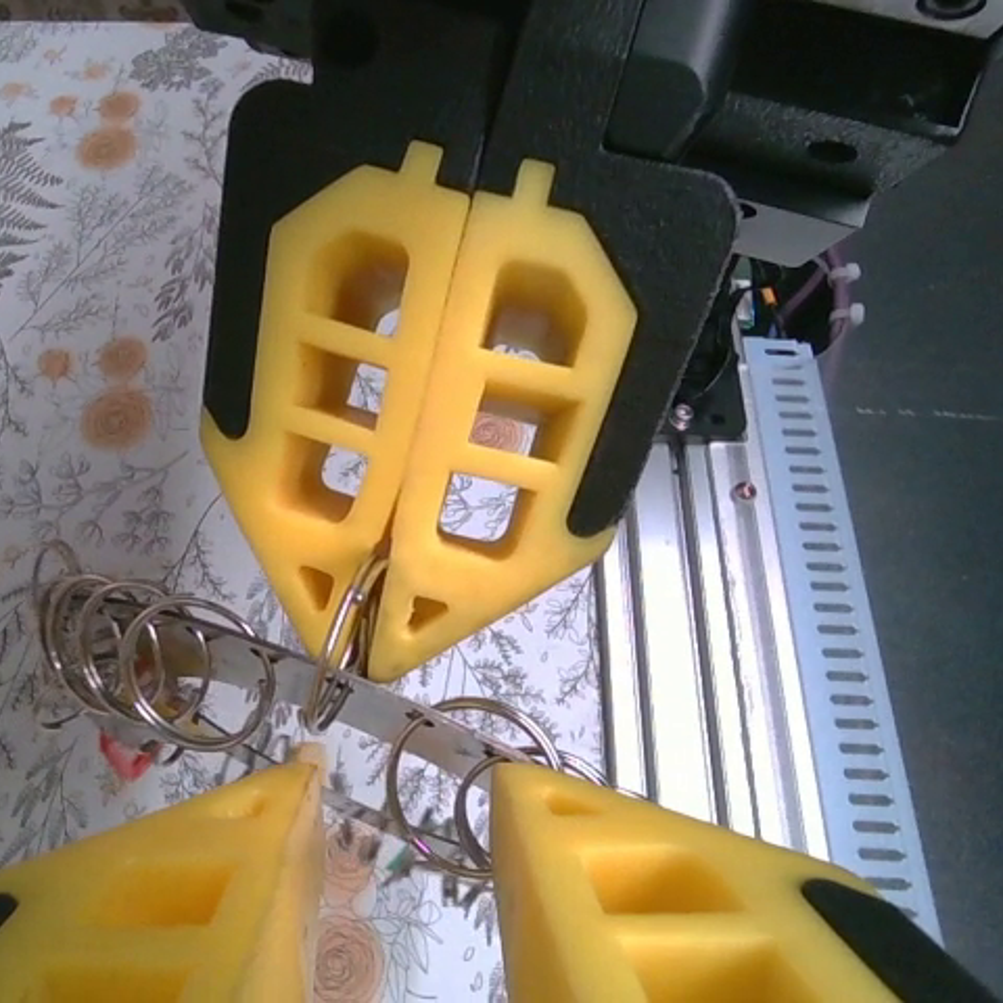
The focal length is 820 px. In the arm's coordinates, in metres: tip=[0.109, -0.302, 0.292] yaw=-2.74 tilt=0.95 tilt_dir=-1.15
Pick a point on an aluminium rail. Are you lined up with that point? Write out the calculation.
Aluminium rail: pixel (678, 648)
Spot straight below the gripper: (424, 903)
Gap right in the image ≈ 0.123 m
Gap up in the image ≈ 0.108 m
Image right, in the arm's axes = (cos(yaw), sin(yaw)) = (cos(-2.74), sin(-2.74)) = (-0.920, -0.391)
Image up, in the arm's axes = (-sin(yaw), cos(yaw)) = (0.391, -0.920)
Move = gap right · image right + gap up · image up = 0.123 · (-0.920, -0.391) + 0.108 · (0.391, -0.920) = (-0.071, -0.147) m
New position = tip + move = (0.109, -0.302) + (-0.071, -0.147) = (0.038, -0.449) m
Distance to move = √((-0.071)² + (-0.147)²) = 0.163 m
Lined up (within 0.02 m)? 0.163 ≥ 0.02, so no
